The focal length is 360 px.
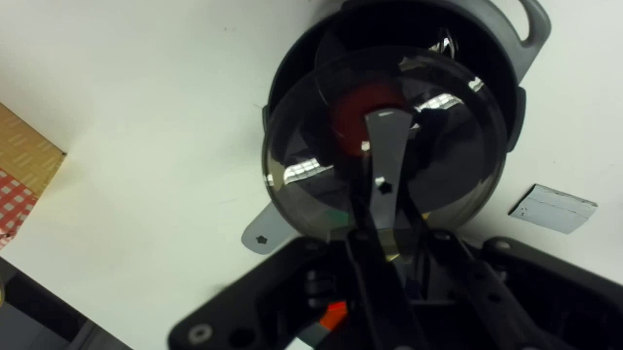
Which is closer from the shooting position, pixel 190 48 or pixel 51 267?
pixel 190 48

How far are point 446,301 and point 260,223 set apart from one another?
0.16m

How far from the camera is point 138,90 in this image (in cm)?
28.1

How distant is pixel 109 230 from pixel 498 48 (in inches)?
16.47

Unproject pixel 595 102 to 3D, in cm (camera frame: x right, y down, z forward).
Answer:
(18.0, -4.7, 22.7)

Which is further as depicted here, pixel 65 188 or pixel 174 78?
pixel 65 188

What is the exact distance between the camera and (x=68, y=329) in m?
1.96

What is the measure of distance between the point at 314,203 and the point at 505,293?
0.11m

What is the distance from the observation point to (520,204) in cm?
28.7

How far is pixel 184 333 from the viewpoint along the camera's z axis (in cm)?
8.4

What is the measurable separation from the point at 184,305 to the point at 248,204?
23.6cm

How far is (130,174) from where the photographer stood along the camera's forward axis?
343 millimetres

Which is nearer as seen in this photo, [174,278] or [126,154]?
[126,154]

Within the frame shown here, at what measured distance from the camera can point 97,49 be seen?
0.871 ft

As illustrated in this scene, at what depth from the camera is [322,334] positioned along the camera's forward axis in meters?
0.40

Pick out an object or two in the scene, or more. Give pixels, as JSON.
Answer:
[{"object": "small black pot", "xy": [375, 21]}]

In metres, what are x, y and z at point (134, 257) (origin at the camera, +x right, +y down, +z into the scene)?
(-0.216, 0.100, 0.432)

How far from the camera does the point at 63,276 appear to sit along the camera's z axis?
482 millimetres
